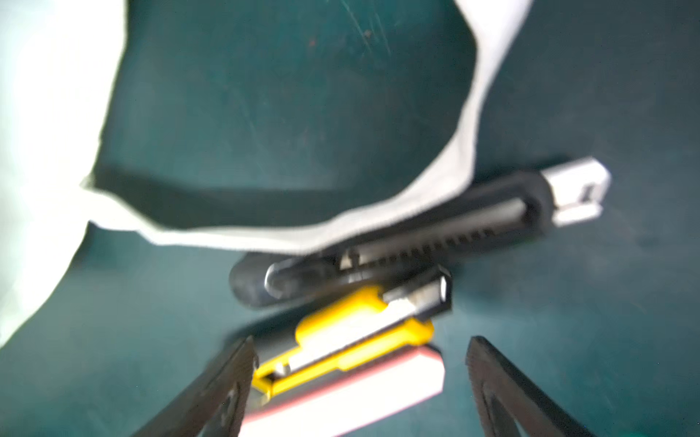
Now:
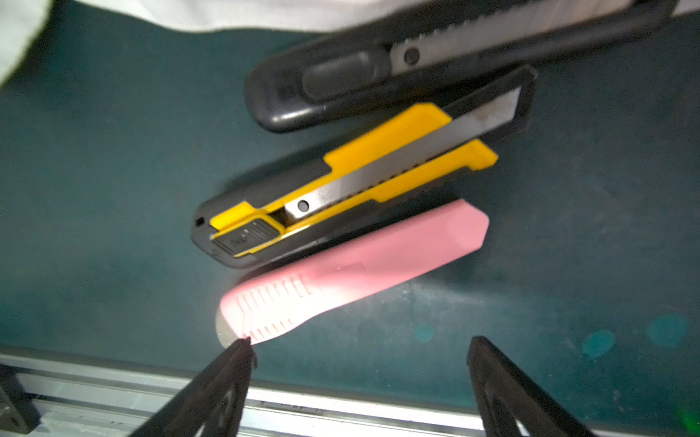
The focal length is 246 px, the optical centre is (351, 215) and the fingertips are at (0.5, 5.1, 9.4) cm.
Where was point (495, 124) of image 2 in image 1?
[426, 306]
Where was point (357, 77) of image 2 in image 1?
[311, 277]
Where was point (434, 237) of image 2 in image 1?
[398, 386]
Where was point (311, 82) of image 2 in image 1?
[276, 280]
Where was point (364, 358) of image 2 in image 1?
out of view
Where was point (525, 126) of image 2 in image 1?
[451, 305]
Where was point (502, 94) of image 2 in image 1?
[426, 284]
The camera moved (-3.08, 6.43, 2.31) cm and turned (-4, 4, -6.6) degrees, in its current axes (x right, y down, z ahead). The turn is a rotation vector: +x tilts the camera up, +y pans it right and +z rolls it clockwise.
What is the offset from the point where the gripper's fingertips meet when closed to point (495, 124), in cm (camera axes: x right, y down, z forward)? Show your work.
Match in image 1: (426, 306)
Lens distortion: small
Corrected for the turn = (426, 306) rotated by (4, -4, 6.6) degrees = (397, 292)
Parallax in y = 292 − 124 = 168 px
Pixels from centre = 292 − 215 = 77 px
Depth = (focal length × move down − pixels from centre × move ahead) / parallax = (246 × 6.43 − 77 × 2.31) / 168 = (1581.78 − 177.87) / 168 = 1403.91 / 168 = 8.4 cm
Right of the camera ≈ 4.9 cm
Down from the camera ≈ -2.9 cm
Offset = (right, down, depth) − fingertips = (4.9, -2.9, 8.4) − (0.5, 5.1, 9.4) = (4.4, -8.0, -1.0) cm
Is that point where the fingertips would close? no
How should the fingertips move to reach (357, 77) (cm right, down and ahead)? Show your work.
Match in image 1: (311, 277)
Lens distortion: small, but non-square pixels can throw off triangulation
Depth ≈ 9.2 cm
Right of the camera ≈ 0.2 cm
Down from the camera ≈ -4.8 cm
Offset = (right, down, depth) − fingertips = (0.2, -4.8, 9.2) − (0.5, 5.1, 9.4) = (-0.3, -9.9, -0.2) cm
Is that point where the fingertips would close? no
